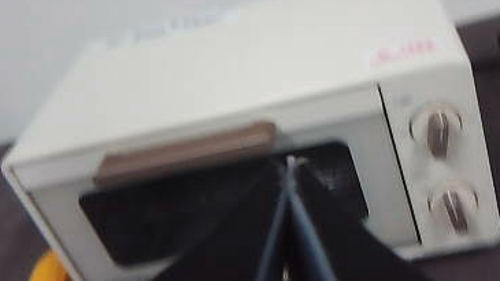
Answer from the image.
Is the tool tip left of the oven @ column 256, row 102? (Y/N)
N

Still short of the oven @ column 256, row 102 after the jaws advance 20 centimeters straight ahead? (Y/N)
Y

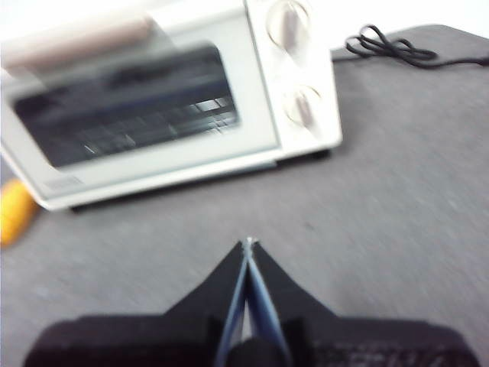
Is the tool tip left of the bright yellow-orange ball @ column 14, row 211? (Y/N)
N

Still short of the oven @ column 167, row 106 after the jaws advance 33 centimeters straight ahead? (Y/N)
N

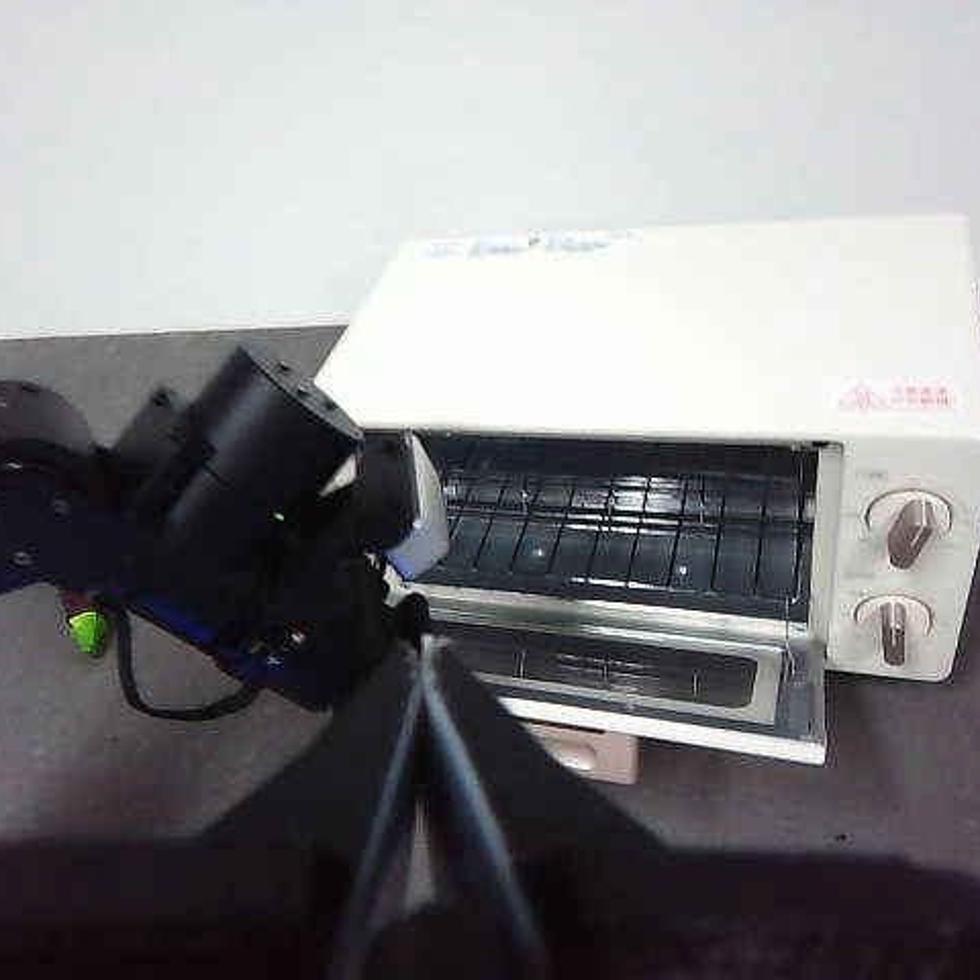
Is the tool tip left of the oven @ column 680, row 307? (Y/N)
Y

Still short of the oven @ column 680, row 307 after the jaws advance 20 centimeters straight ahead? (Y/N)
Y

